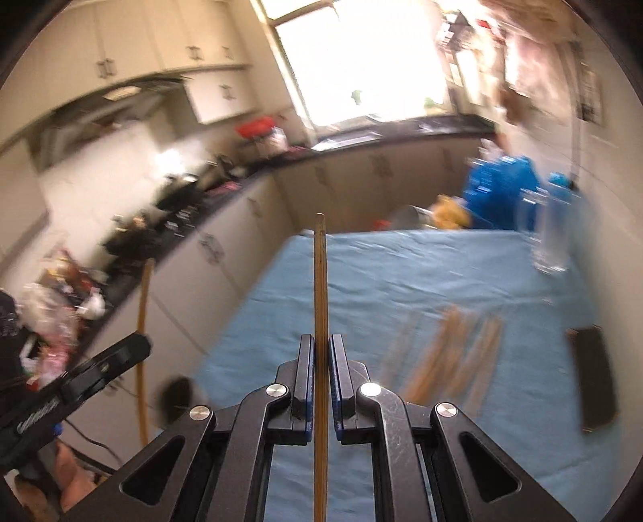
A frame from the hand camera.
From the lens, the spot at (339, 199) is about one hundred fifty-seven centimetres away.
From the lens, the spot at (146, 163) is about one hundred twenty-two centimetres away.
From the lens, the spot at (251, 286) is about one hundred forty-three centimetres away.
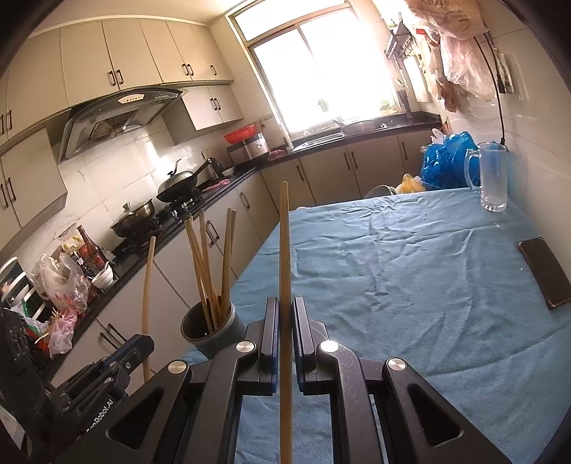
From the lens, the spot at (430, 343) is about twenty-one centimetres away.
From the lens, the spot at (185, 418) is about five centimetres away.
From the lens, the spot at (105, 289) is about seventy centimetres away.
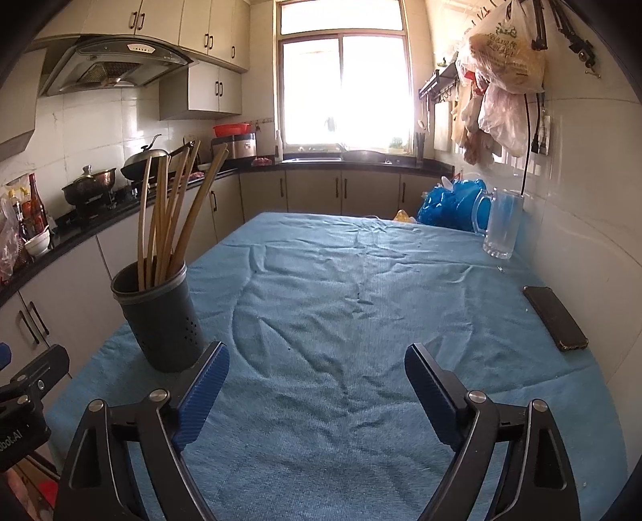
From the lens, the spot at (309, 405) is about twenty centimetres away.
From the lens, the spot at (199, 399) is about eight centimetres away.
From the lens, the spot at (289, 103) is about one hundred eighty-three centimetres away.
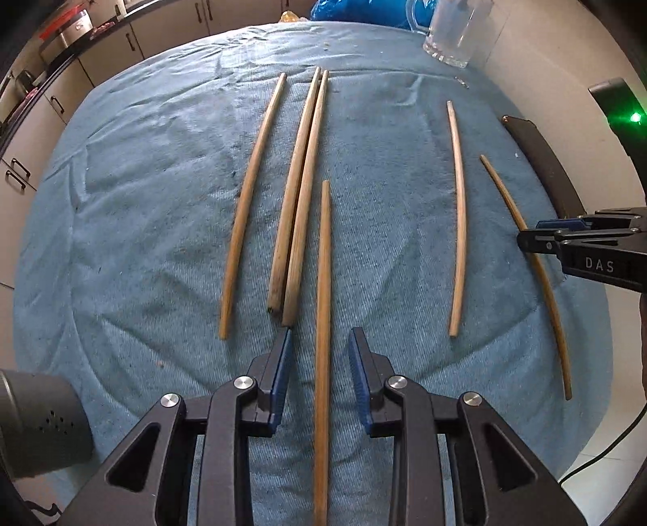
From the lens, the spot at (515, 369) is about thirteen centimetres away.
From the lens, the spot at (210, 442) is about five centimetres away.
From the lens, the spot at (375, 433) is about six centimetres away.
